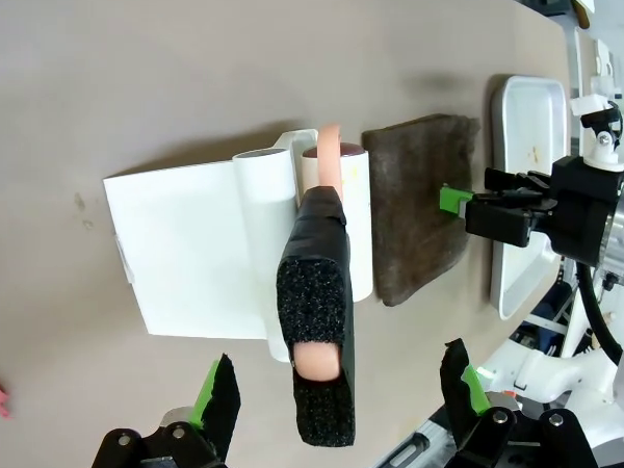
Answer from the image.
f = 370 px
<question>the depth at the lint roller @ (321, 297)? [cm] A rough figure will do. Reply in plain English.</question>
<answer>The camera sees the lint roller @ (321, 297) at a depth of 11 centimetres.</answer>
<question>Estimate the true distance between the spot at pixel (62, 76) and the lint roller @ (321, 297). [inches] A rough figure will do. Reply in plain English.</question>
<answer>The distance separating the spot at pixel (62, 76) and the lint roller @ (321, 297) is roughly 7 inches.</answer>
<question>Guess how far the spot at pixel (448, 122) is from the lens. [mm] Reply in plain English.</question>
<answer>Measured from the camera, the spot at pixel (448, 122) is 350 millimetres away.</answer>
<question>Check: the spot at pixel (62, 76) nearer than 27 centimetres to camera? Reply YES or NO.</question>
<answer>YES</answer>
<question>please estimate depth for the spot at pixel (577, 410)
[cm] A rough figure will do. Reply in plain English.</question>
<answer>The distance from the camera to the spot at pixel (577, 410) is 57 centimetres.</answer>
